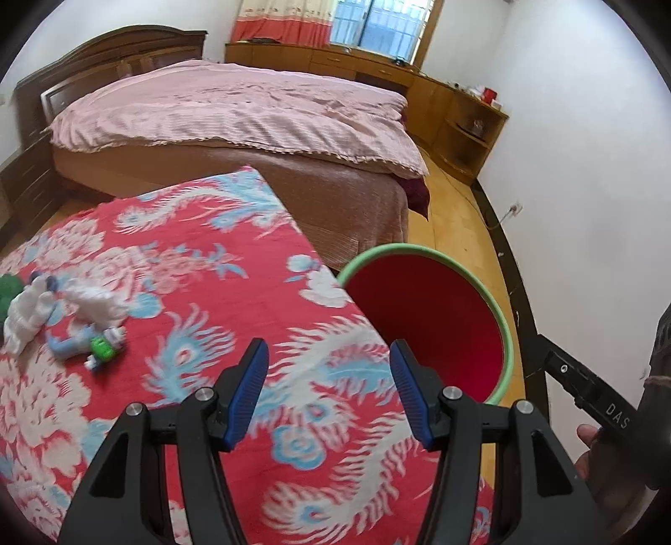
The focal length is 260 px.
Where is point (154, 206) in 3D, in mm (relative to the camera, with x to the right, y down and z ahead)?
(-231, -93, 268)

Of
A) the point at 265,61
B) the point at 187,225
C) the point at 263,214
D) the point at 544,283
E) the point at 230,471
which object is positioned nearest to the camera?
the point at 230,471

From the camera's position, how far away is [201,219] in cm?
26.9

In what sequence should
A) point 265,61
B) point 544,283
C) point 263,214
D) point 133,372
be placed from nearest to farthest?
point 133,372
point 263,214
point 544,283
point 265,61

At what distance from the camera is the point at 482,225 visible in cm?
161.2

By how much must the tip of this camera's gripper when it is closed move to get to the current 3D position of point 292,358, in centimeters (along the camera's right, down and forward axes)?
(-3.0, 2.8, 6.1)

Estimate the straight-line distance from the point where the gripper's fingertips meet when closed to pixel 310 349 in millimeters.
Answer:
74

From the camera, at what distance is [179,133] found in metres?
0.62

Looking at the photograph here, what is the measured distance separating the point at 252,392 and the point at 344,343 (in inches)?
4.99

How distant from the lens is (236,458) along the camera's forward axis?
0.436ft

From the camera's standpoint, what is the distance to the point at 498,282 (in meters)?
1.23

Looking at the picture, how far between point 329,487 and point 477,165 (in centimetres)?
248.4

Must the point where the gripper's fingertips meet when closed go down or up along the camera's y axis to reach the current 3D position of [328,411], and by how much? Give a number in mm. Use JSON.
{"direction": "down", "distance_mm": 62}

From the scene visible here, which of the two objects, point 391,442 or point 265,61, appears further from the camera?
point 265,61

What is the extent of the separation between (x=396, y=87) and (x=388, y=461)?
303.2cm

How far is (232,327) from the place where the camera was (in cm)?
19.6

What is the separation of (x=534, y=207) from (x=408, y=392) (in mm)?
1594

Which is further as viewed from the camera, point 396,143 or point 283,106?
point 283,106

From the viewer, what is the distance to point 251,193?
318mm

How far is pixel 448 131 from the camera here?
2002 millimetres

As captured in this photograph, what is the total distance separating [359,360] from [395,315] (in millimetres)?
238

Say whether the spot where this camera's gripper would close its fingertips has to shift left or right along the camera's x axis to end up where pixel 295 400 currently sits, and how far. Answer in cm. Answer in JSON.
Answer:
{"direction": "left", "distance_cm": 2.6}

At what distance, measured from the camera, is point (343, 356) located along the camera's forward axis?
20.1cm

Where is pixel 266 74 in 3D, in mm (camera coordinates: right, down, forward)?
(-487, -1495, 1420)

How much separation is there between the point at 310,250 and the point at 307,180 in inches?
17.25

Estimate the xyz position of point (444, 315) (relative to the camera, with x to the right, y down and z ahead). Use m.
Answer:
(0.178, 0.061, 0.381)

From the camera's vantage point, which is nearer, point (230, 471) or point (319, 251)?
point (230, 471)
